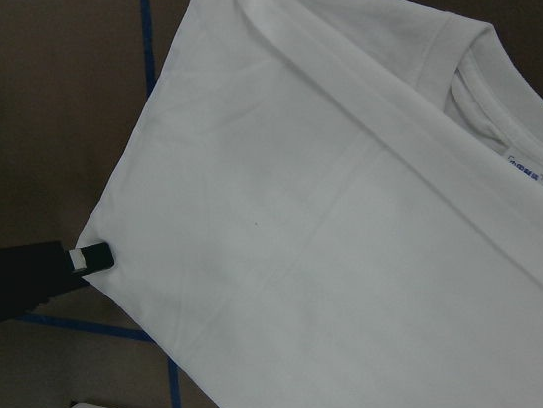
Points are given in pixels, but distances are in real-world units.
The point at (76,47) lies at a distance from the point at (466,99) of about 326 millimetres.
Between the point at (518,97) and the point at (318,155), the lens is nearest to the point at (518,97).
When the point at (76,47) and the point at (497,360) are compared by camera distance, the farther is the point at (76,47).
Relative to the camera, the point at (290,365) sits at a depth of 361 millimetres.
